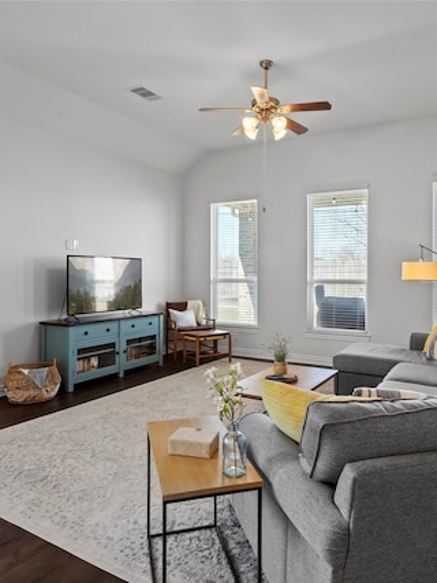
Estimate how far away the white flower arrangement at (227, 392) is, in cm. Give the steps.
Edges: (215, 366), (226, 424)
Actual span: about 23.2 cm
Apparent span = sqrt((226 - 215)^2 + (424 - 366)^2) = 59 px
Focal length: about 450 px
Depth = focal length * actual span / apparent span = 450 * 23.2 / 59 = 176.9 cm
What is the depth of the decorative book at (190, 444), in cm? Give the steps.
Edges: (167, 441), (218, 444)
Actual span: about 20.6 cm
Apparent span = sqrt((218 - 167)^2 + (444 - 441)^2) = 51 px
Depth = focal length * actual span / apparent span = 450 * 20.6 / 51 = 181.8 cm
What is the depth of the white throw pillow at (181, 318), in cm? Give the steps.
Edges: (170, 318), (196, 318)
Actual span: about 36.7 cm
Apparent span = 196 - 170 = 26 px
Depth = focal length * actual span / apparent span = 450 * 36.7 / 26 = 635.2 cm
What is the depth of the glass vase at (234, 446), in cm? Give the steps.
Edges: (232, 422), (235, 478)
Actual span: about 20.9 cm
Apparent span = sqrt((235 - 232)^2 + (478 - 422)^2) = 56 px
Depth = focal length * actual span / apparent span = 450 * 20.9 / 56 = 167.9 cm
